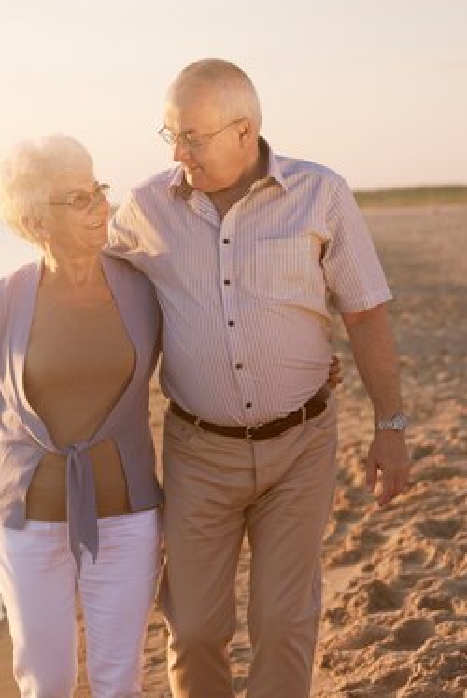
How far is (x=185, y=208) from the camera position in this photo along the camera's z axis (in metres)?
3.55

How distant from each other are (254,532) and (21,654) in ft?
2.43

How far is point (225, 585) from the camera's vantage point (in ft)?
11.8

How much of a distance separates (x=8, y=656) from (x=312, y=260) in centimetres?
295

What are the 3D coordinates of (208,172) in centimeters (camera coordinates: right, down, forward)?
(-7, -48, 348)

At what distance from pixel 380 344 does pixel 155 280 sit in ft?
2.24

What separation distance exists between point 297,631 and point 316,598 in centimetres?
15

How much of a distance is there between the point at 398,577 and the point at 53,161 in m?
2.91

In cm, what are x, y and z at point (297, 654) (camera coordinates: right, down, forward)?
(18, 86, 353)

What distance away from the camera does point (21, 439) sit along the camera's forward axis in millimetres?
3450

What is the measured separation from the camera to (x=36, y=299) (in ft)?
11.3

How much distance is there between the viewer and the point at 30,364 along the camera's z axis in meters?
3.39

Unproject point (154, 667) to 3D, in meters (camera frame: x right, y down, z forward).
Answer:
(-0.33, 1.32, 5.19)

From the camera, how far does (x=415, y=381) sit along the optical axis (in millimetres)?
10773

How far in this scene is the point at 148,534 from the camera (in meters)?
3.52

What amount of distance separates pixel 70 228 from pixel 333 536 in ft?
11.5

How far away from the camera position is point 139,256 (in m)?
3.60

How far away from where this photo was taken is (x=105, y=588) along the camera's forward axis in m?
3.44
